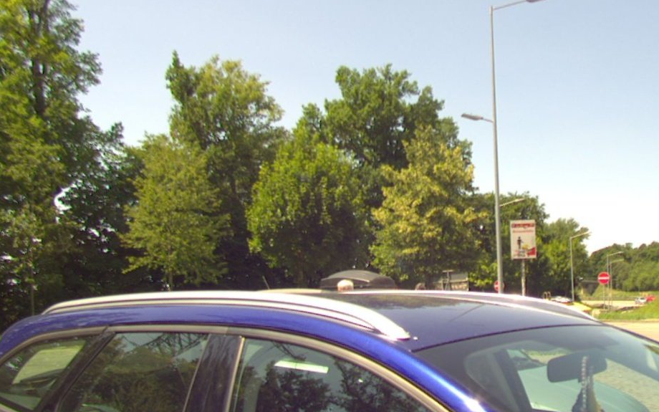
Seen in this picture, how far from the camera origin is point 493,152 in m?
27.1

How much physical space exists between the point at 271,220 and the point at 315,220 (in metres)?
2.12

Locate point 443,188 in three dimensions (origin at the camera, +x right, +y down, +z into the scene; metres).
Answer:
(4.02, -0.56, 24.82)

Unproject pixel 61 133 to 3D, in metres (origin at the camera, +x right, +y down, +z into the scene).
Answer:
(-13.26, -3.40, 37.64)

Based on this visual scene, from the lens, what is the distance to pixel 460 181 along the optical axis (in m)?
24.2

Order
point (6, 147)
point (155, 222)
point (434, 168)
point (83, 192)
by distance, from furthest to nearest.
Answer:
point (83, 192), point (155, 222), point (6, 147), point (434, 168)

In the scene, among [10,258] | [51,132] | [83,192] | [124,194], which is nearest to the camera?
[10,258]

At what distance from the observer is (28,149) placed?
31.2 m

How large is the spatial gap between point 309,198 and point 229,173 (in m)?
18.0

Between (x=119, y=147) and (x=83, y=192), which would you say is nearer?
(x=83, y=192)

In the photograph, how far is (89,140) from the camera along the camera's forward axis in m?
44.9

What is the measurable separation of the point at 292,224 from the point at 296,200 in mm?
1219

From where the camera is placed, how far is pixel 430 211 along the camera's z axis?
23.9 meters

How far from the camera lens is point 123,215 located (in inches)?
1551

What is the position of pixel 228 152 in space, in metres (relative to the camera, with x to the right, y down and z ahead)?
(-6.48, -3.29, 48.32)

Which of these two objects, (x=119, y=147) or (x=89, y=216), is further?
(x=119, y=147)

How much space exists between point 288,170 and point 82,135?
36.9 ft

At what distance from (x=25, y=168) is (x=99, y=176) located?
13654mm

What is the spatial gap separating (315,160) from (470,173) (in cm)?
1418

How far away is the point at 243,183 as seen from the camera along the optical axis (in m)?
55.3

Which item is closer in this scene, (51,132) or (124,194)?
(51,132)

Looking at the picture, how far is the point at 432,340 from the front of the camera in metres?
2.45

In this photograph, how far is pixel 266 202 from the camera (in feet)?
118
